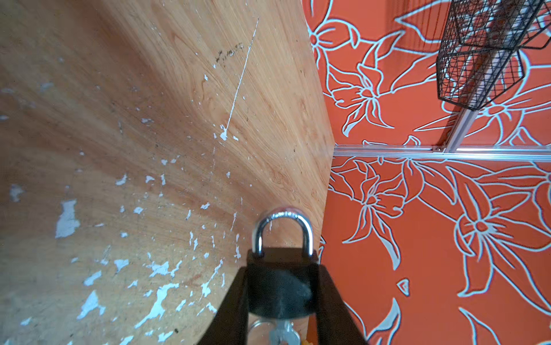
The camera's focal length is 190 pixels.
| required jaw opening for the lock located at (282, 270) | 3 centimeters |
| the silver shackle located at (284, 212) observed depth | 8 centimeters |
